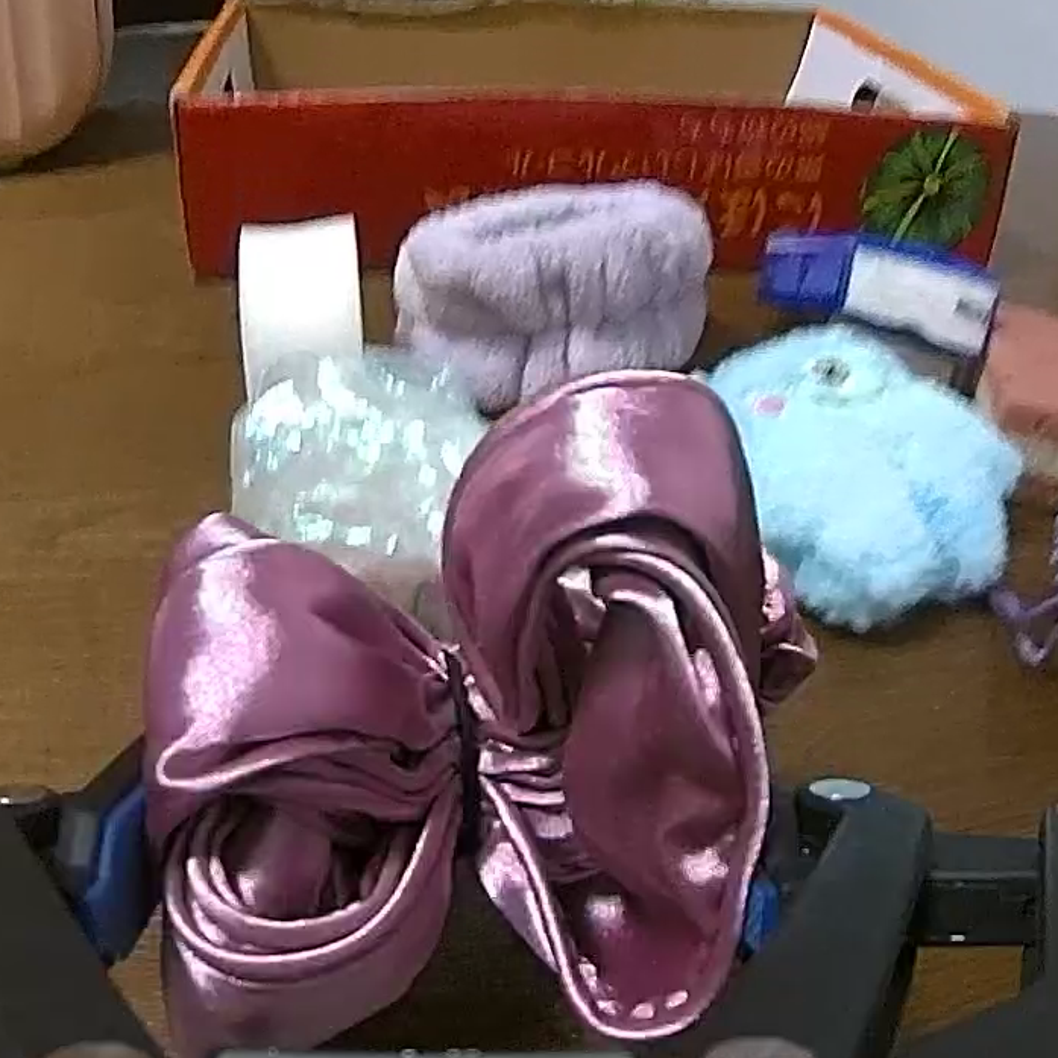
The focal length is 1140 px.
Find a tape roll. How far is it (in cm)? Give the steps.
Pixel: (299, 283)
Opposite edges: (239, 310), (361, 297)
Size in the image = √((361 − 239)² + (310 − 297)²) = 123 px
Actual size ≈ 3.1 cm
Distance = focal length × actual size ÷ size in the image = 1140 × 3.1 ÷ 123 = 28.7 cm
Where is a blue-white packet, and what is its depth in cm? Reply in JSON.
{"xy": [881, 283], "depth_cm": 30.5}
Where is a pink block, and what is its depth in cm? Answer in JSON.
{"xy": [1055, 366], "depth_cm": 29.6}
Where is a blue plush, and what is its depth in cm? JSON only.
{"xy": [873, 480], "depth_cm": 24.6}
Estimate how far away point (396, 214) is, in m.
0.400
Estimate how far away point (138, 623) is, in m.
0.253
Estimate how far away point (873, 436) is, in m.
0.256
